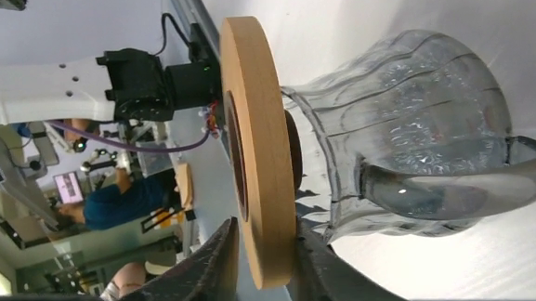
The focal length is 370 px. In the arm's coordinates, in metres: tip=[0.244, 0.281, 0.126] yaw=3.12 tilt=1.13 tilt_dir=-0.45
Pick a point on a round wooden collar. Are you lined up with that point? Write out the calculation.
Round wooden collar: pixel (254, 115)
Where the gripper would land if lowered straight down: (455, 169)
Gap right in the picture ≈ 0.013 m (as if seen from straight overhead; perspective puts the point's pixel left of the landing spot)
Gap up in the picture ≈ 0.052 m
Picture right, in the arm's axes = (cos(yaw), sin(yaw)) = (cos(3.12), sin(3.12)) = (-1.000, 0.022)
Picture up, in the arm's axes = (-sin(yaw), cos(yaw)) = (-0.022, -1.000)
Move = gap right × picture right + gap up × picture up = 0.013 × (-1.000, 0.022) + 0.052 × (-0.022, -1.000) = (-0.014, -0.052) m
Goal = tip + move = (0.244, 0.281) + (-0.014, -0.052) = (0.230, 0.229) m
Length of the move = √((-0.014)² + (-0.052)²) = 0.054 m
Lined up (within 0.02 m)? 0.054 ≥ 0.02, so no
